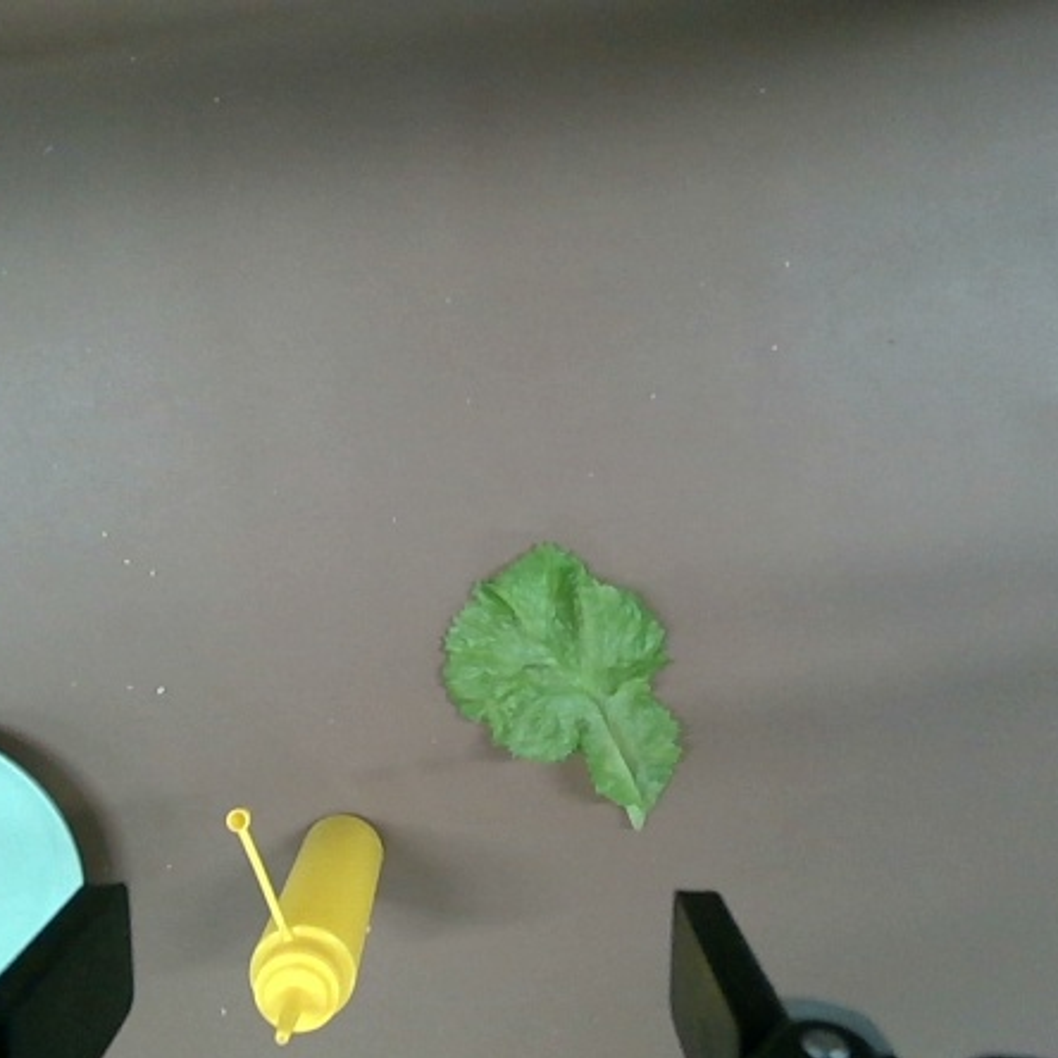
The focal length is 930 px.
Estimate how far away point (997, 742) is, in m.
0.536
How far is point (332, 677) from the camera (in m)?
0.534
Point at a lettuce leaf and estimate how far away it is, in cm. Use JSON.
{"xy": [551, 649], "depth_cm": 52.0}
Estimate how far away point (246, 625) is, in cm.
53.0
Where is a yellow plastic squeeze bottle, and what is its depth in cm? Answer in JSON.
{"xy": [303, 971], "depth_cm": 39.4}
